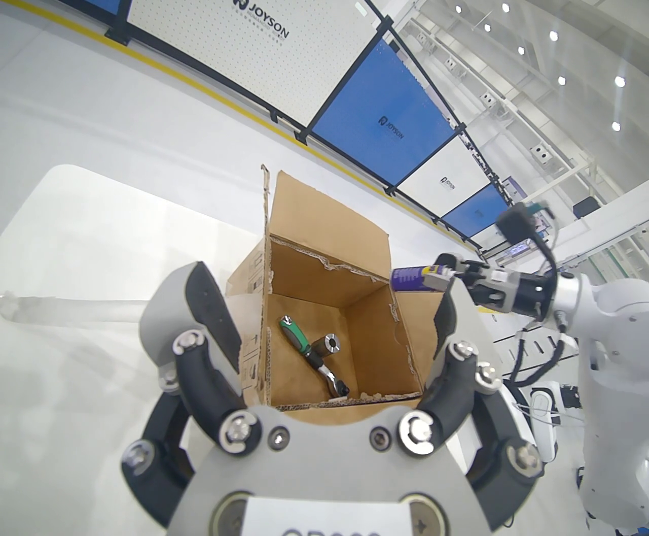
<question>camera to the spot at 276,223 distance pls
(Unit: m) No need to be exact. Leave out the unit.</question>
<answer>0.4</answer>
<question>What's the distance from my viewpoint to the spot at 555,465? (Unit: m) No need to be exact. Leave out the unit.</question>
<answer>2.6</answer>
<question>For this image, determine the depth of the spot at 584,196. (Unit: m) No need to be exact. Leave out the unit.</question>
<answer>5.3</answer>
